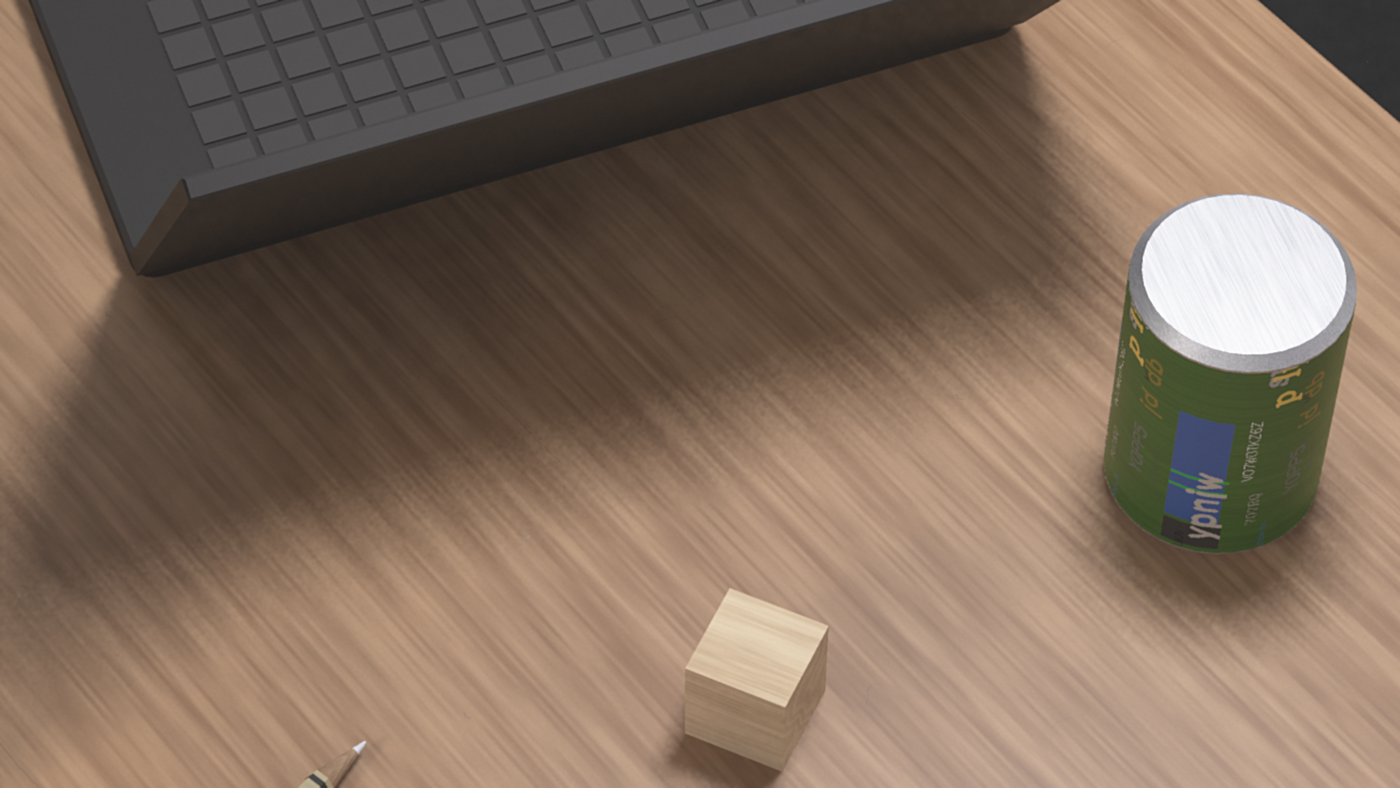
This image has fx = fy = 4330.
What distance separates the can at [1227, 372] from pixel [680, 130]?

28 cm

What distance separates the can at [1227, 372] from the camera?

139 cm

The block at [755, 679] is how far from the camera?

139 cm

how far is pixel [302, 135] from the block at [755, 679] in real life

30 cm

depth from camera for pixel [680, 130]

158 cm

If you stretched a string from pixel [630, 32] straight to pixel [1347, 582], how long would it be?

34 cm

Give the 3D distance separating pixel [44, 23] and pixel [1335, 249].

49 cm

Quick one: depth of pixel [1335, 249]?

141 cm

